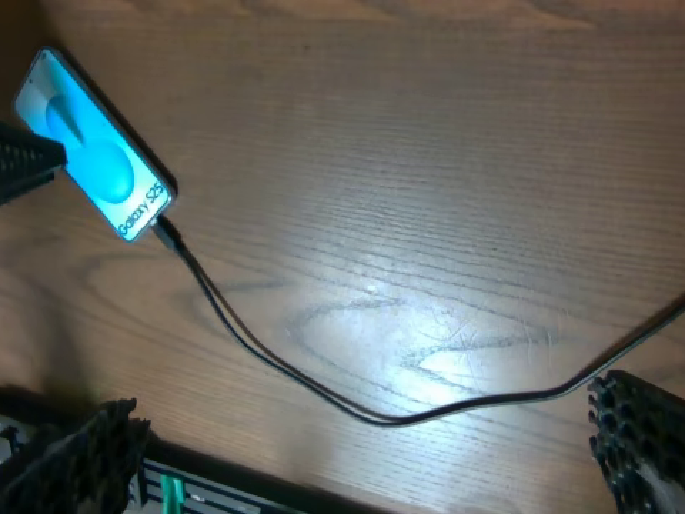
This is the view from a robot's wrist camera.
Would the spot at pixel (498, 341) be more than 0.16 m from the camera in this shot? Yes.
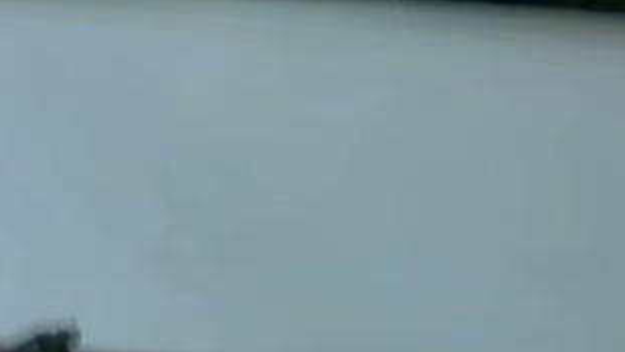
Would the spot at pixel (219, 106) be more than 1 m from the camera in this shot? No.
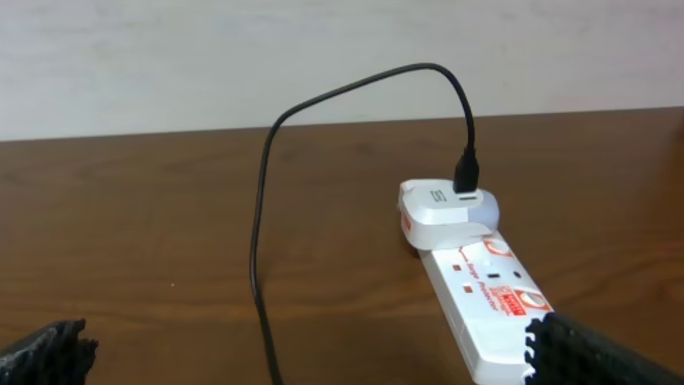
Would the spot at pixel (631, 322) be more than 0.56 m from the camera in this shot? No.
